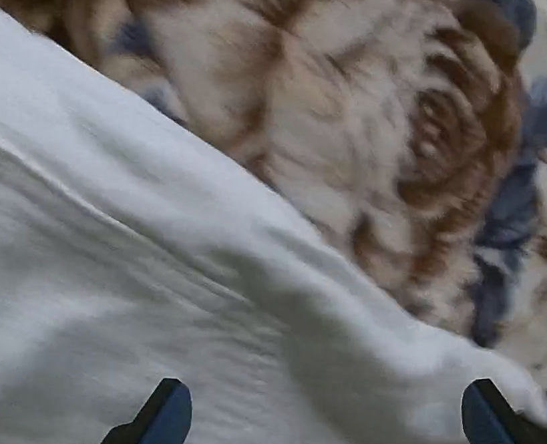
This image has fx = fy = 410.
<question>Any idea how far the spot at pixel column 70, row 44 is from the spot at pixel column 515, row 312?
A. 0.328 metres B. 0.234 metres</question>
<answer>B.</answer>
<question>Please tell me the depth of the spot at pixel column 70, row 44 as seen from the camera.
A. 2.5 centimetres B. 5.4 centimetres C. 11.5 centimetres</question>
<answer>C.</answer>
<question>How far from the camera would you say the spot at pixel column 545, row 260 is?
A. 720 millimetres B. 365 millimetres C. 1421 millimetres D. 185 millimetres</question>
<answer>D.</answer>
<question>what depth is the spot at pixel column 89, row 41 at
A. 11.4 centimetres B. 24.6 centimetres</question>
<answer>A.</answer>
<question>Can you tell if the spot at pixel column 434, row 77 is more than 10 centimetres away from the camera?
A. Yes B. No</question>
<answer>A.</answer>
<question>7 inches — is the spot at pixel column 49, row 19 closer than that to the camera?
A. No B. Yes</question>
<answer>B.</answer>
